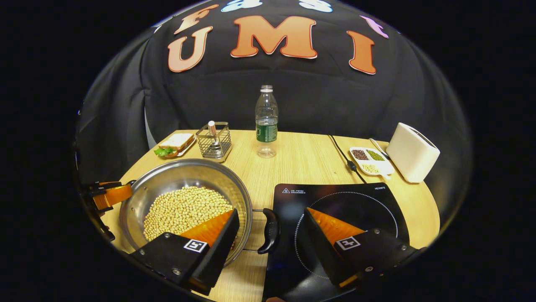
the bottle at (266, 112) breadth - 5.8 centimeters.
